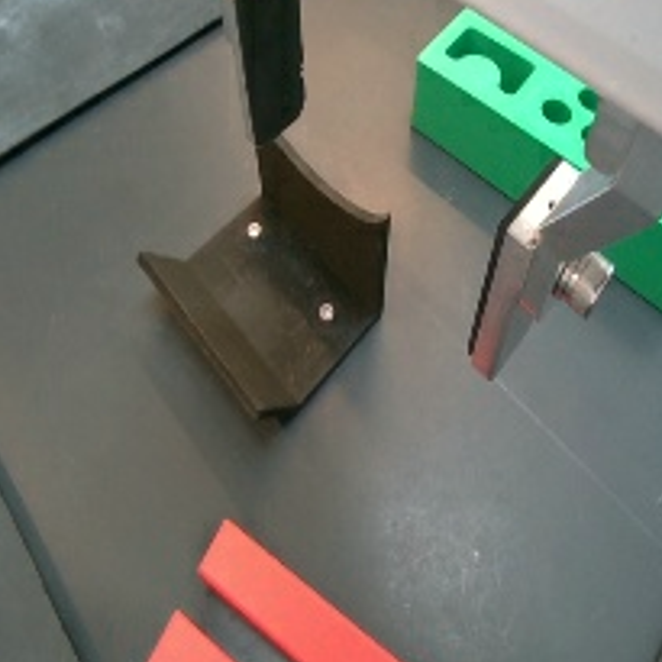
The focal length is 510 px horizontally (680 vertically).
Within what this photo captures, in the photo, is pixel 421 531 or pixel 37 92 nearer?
pixel 421 531

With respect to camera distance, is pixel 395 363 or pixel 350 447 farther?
pixel 395 363

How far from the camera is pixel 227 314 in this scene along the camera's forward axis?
0.339m

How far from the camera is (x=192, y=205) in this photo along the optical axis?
39.1 centimetres

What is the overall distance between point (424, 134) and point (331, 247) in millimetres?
137

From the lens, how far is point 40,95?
417 millimetres

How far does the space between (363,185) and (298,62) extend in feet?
0.751

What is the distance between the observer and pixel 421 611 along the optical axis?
266 millimetres

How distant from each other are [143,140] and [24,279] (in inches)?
4.92

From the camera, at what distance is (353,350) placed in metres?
0.333

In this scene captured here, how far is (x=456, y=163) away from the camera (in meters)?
0.403

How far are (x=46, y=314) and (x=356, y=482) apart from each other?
0.756ft

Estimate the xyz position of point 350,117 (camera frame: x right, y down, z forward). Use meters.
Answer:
(0.017, -0.137, 0.428)

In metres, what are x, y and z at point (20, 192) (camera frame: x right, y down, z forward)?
(-0.244, -0.082, 0.401)

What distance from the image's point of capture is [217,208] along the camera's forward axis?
0.388m

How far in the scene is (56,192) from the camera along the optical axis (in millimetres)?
400

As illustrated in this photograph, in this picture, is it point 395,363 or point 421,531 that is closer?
point 421,531

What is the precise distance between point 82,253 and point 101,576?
0.181 meters

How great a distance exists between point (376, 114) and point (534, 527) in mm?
279

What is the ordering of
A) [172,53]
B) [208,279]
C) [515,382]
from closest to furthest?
[515,382] → [208,279] → [172,53]

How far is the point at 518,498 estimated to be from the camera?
0.288 metres

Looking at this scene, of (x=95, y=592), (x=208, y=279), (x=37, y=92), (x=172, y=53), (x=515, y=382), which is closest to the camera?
(x=95, y=592)

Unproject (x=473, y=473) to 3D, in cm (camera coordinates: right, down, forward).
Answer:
(8.4, 6.3, 29.6)
